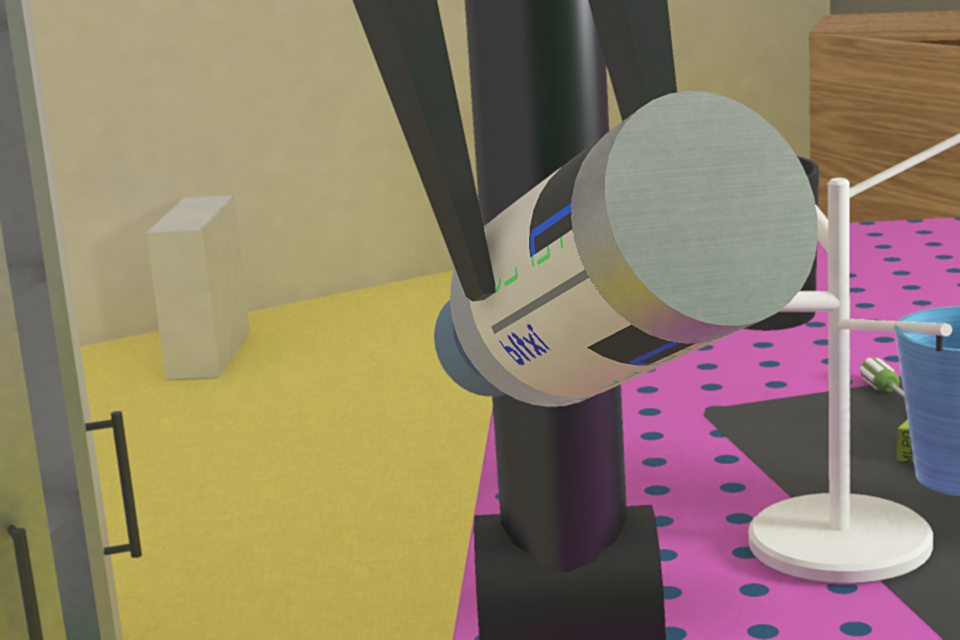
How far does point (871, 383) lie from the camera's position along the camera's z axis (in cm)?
136.6

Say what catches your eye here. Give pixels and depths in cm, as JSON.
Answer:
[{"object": "screwdriver", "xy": [881, 376], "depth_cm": 134.7}]

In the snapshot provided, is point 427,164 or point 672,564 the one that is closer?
point 427,164

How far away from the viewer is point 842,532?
1070 millimetres

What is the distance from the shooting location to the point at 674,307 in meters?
0.316

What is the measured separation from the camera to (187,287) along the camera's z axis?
13.138ft

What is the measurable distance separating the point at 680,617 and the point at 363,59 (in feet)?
12.383

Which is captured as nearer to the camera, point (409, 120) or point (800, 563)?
point (409, 120)

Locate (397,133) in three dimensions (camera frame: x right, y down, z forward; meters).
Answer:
(-0.243, -0.548, 4.735)

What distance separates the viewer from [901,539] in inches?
41.48

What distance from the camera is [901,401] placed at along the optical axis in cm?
133.5

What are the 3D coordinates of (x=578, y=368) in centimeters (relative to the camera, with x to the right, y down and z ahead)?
(2.2, 1.1, 35.9)

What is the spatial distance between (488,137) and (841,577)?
0.453 meters

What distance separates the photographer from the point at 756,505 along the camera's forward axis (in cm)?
115.6

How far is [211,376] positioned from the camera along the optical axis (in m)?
4.070

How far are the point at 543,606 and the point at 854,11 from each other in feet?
15.838

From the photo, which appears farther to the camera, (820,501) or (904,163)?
(820,501)

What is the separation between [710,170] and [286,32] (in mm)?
4284
